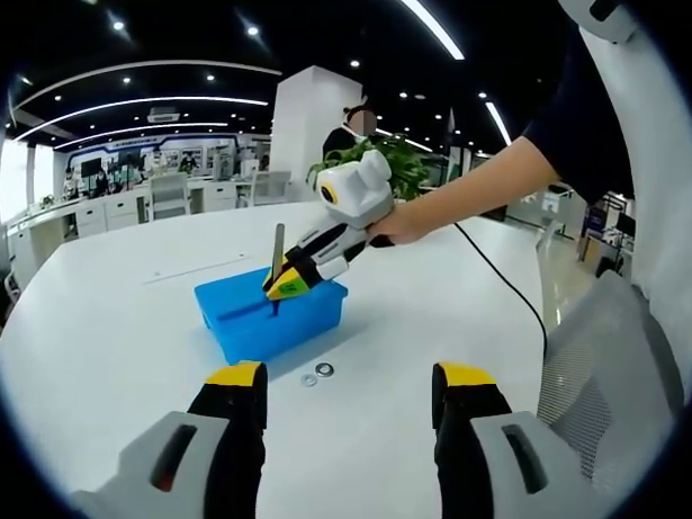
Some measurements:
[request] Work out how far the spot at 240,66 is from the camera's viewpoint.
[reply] The spot at 240,66 appears at a camera distance of 258 centimeters.
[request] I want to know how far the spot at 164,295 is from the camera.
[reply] The range from the camera to the spot at 164,295 is 31 centimeters.
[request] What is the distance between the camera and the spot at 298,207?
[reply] The distance between the lens and the spot at 298,207 is 112 centimeters.
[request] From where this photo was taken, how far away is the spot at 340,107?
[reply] The spot at 340,107 lies at roughly 309 centimeters from the camera.
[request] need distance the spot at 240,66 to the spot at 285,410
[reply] Taking depth into account, the spot at 240,66 and the spot at 285,410 are 435 centimeters apart.
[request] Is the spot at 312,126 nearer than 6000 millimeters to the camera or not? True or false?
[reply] true
